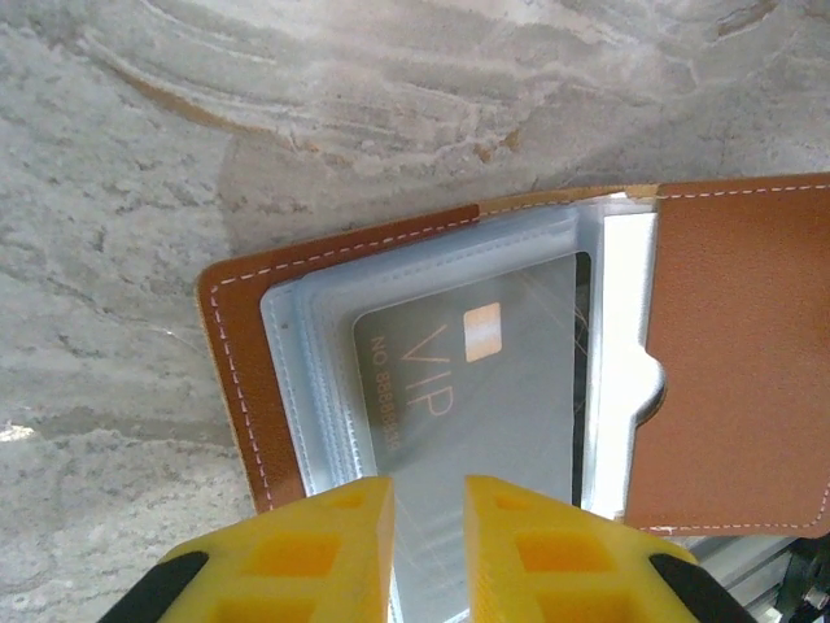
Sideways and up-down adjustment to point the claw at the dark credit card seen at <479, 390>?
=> 1.0 cm right, 1.2 cm up
